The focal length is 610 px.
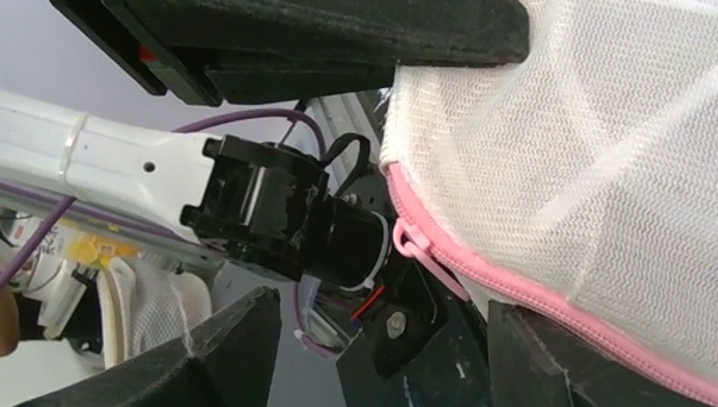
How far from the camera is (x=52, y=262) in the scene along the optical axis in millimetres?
1292

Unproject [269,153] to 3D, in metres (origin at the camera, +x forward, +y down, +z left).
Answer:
(0.398, -0.032, 0.056)

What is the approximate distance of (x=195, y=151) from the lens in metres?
0.40

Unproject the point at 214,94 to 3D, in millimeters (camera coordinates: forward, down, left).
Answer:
(167, -29, 38)

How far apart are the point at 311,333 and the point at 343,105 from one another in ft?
0.80

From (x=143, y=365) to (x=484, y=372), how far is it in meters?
0.29

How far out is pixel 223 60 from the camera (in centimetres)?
15.1

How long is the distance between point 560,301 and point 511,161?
0.03m

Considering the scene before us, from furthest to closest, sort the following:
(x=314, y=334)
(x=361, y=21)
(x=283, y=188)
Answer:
(x=314, y=334) > (x=283, y=188) > (x=361, y=21)

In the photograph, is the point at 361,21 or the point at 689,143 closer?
the point at 689,143

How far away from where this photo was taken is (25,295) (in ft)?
4.28

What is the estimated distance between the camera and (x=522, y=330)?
107mm

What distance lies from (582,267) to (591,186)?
0.01m

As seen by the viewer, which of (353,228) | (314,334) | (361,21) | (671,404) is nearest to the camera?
(671,404)

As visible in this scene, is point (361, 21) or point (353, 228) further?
point (353, 228)

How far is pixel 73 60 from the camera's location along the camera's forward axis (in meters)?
0.64

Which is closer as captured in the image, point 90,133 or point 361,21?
point 361,21

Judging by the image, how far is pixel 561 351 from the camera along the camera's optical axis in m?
0.10

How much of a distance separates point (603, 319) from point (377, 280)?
1.130ft

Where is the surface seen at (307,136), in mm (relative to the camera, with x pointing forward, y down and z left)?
(692, -75, 56)

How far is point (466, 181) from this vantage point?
125 mm

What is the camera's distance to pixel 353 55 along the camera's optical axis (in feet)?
0.44

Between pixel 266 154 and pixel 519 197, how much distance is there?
294 mm
